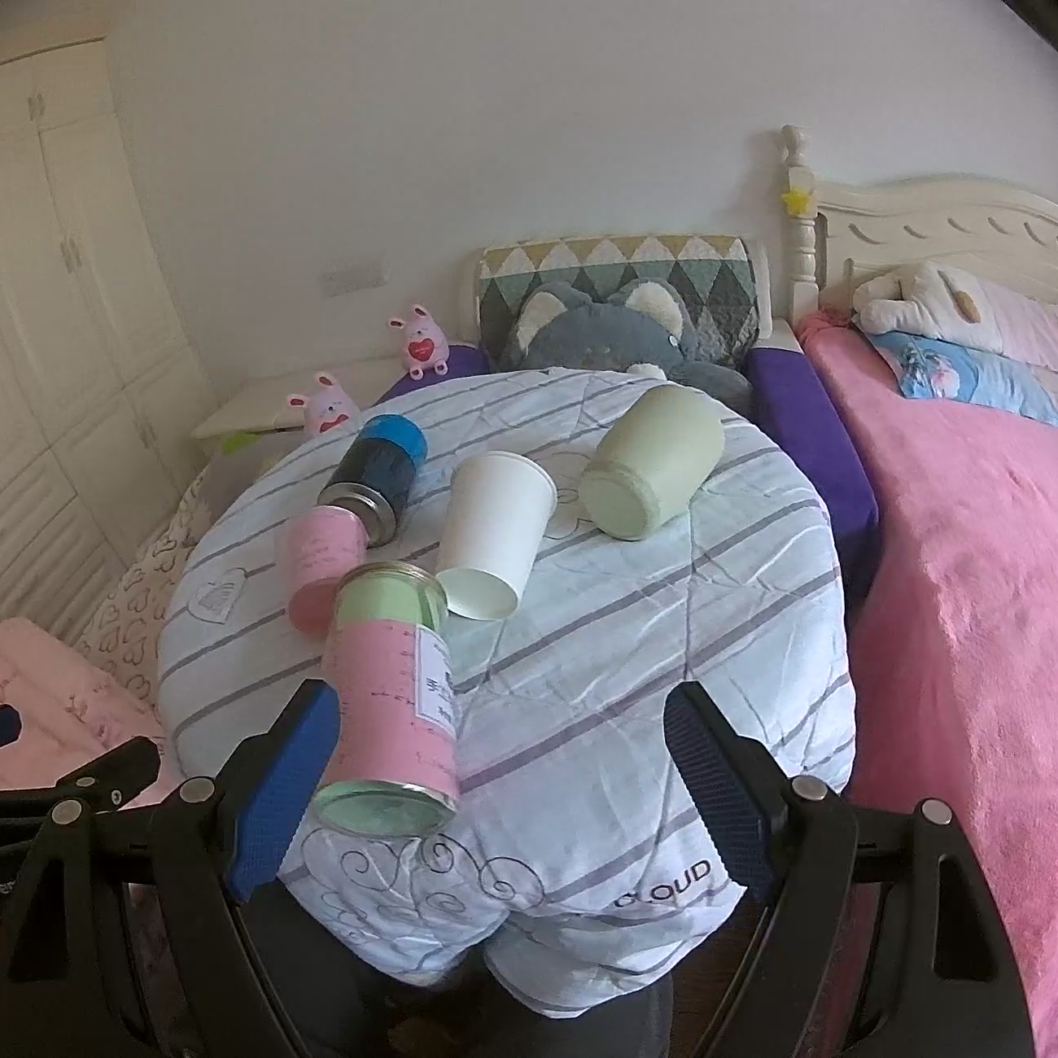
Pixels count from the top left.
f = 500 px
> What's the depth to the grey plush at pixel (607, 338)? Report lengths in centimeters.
92.8 centimeters.
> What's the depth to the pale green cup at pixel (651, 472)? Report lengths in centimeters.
29.7 centimeters.
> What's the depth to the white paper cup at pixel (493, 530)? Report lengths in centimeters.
28.7 centimeters.
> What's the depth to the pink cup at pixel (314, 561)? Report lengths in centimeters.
29.7 centimeters.
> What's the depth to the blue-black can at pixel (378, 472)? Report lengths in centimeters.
36.7 centimeters.
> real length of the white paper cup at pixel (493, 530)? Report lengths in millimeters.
107 millimeters.
